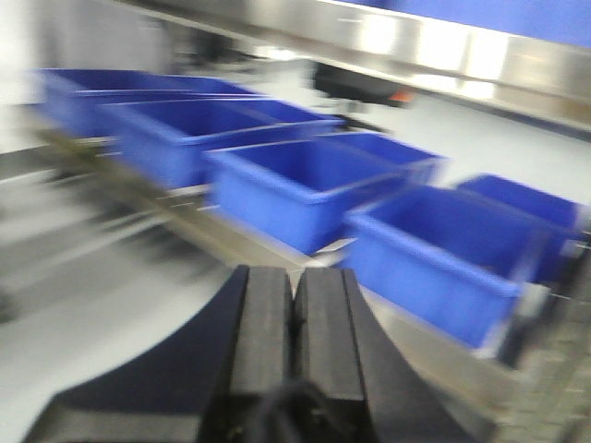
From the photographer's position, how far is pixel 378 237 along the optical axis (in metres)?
0.93

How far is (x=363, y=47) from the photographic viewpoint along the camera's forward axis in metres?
0.78

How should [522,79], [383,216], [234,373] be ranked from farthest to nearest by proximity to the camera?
[383,216], [522,79], [234,373]

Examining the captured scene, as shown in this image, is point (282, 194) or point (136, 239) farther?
point (136, 239)

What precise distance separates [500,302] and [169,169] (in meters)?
0.95

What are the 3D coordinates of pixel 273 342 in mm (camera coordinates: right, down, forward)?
(-2, 30, 94)

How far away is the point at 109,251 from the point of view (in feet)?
5.60

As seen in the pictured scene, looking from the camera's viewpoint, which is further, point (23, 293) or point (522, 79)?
point (23, 293)

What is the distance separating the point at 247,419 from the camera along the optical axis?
0.08 metres

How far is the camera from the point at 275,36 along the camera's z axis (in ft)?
2.99

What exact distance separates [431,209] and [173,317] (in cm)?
84.8

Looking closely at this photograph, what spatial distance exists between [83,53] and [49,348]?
135.7 cm

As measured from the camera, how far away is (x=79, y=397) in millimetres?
63

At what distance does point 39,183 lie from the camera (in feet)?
7.09

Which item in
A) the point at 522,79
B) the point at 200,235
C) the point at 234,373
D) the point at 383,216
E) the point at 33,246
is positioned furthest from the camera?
the point at 33,246

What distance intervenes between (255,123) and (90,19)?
0.95 metres

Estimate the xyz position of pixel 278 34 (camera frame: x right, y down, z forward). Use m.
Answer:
(-0.015, -0.322, 0.906)

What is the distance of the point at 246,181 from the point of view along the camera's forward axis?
3.797 ft

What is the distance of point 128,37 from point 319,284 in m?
2.32

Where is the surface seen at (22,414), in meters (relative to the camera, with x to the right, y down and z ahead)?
(-0.612, 0.508, 1.060)

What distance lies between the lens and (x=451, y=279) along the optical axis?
85.3 centimetres

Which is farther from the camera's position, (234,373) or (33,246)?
(33,246)

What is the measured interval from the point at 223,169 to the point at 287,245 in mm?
274
